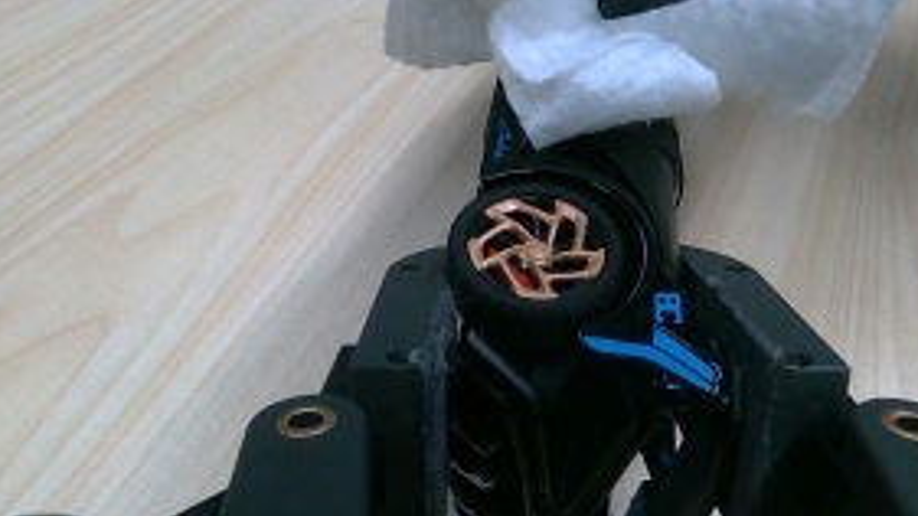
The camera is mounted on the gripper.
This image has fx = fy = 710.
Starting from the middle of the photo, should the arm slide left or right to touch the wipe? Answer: Right.
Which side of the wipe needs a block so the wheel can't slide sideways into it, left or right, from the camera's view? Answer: Left.
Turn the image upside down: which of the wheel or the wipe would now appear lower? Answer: The wipe.
